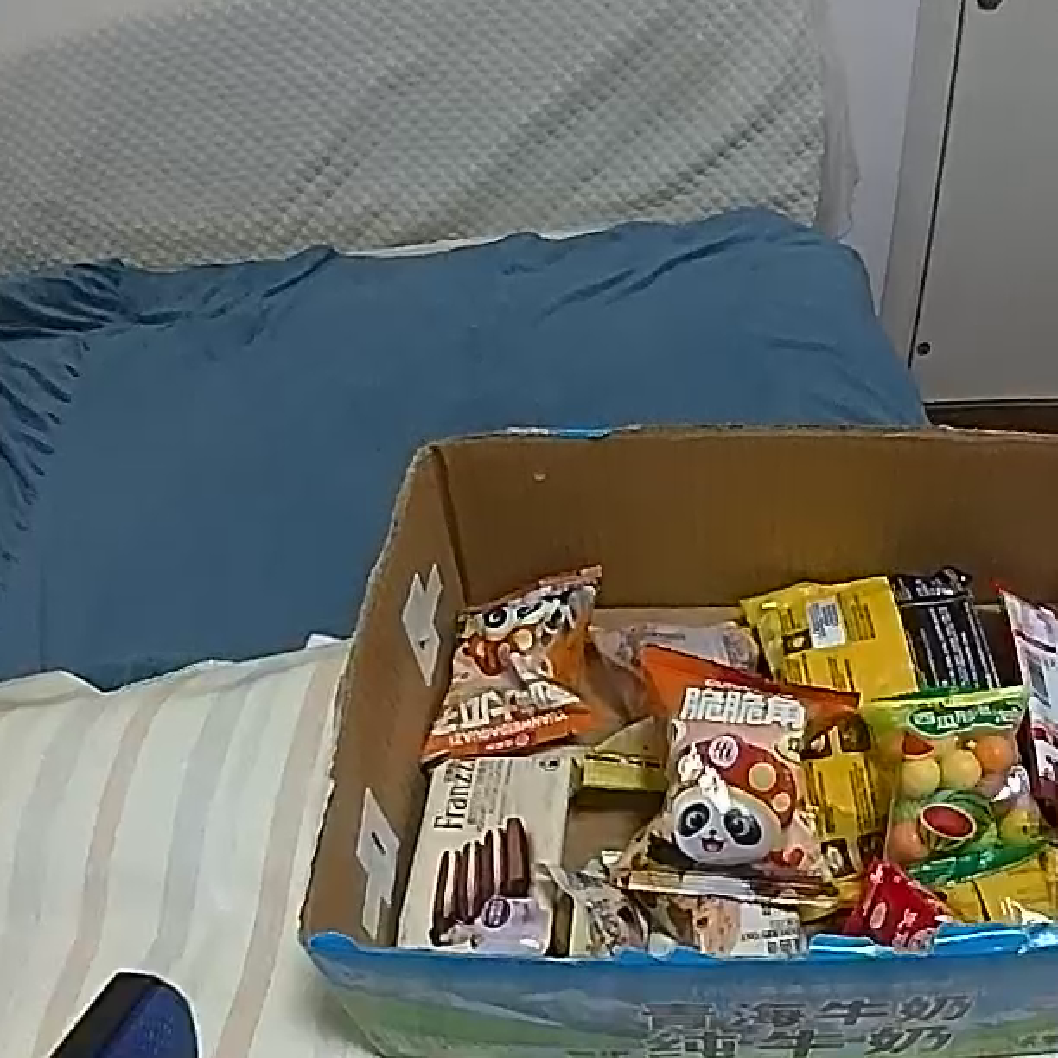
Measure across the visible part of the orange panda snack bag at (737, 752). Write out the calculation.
Actual size ~ 9.1 cm
Endpoints: (717, 893), (748, 675)
Size in the image = sqrt((748 - 717)**2 + (893 - 675)**2) = 220 px
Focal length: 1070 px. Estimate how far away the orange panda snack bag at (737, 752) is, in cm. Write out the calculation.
Depth = focal length * actual size / size in the image = 1070 * 9.1 / 220 = 44.3 cm
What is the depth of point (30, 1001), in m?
0.381
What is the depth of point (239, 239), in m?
1.519
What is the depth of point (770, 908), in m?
0.415
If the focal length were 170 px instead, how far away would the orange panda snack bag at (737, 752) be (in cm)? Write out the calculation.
Depth = focal length * actual size / size in the image = 170 * 9.1 / 220 = 7.0 cm
